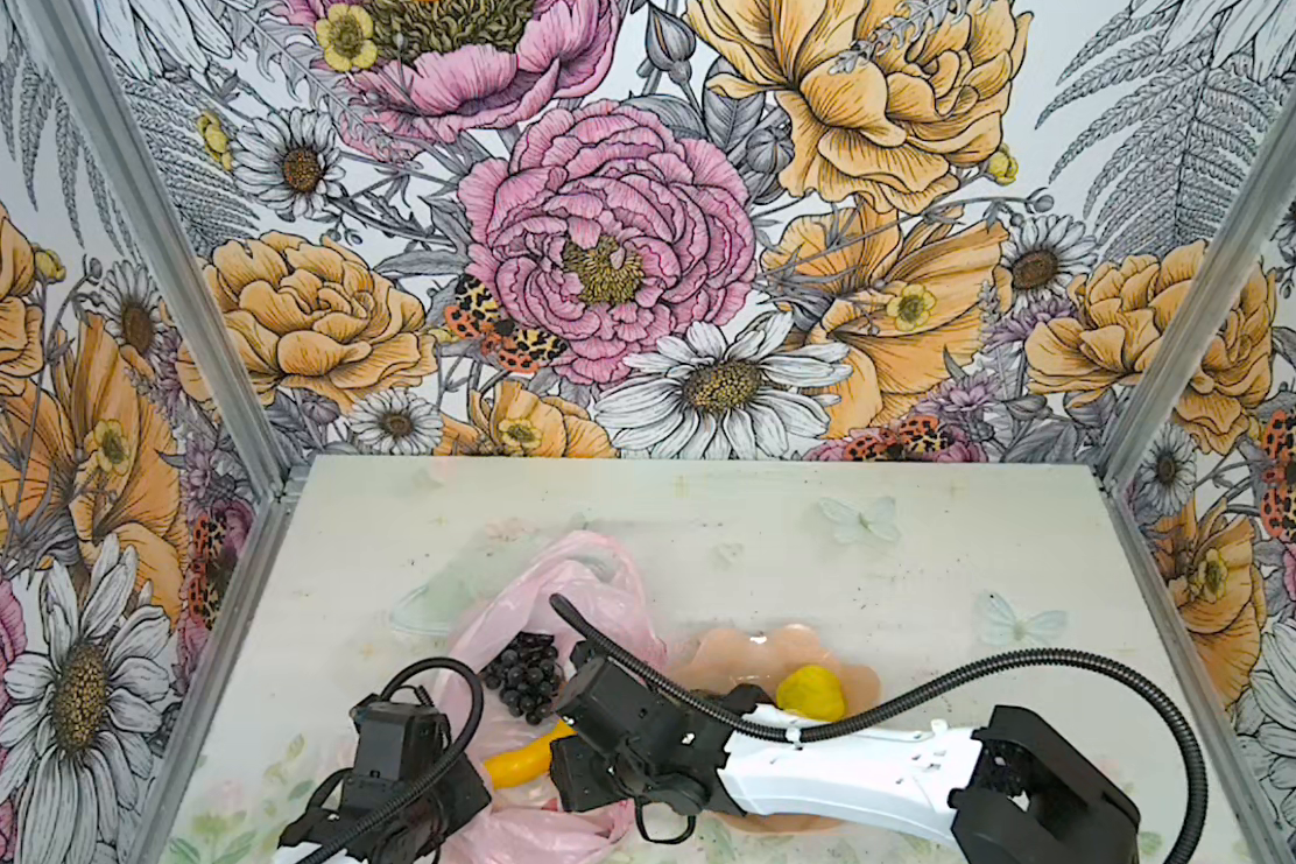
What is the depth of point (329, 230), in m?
1.00
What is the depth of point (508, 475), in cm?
125.0
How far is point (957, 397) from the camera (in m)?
1.19
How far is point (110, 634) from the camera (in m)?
0.91
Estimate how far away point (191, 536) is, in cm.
108.0
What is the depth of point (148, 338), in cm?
98.6
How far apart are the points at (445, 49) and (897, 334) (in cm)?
60.6
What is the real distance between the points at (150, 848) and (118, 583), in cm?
28.6
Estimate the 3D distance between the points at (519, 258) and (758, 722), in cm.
65.9
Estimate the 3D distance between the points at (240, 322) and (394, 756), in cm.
67.7
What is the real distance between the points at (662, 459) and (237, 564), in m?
0.60
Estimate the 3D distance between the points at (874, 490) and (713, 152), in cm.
51.3
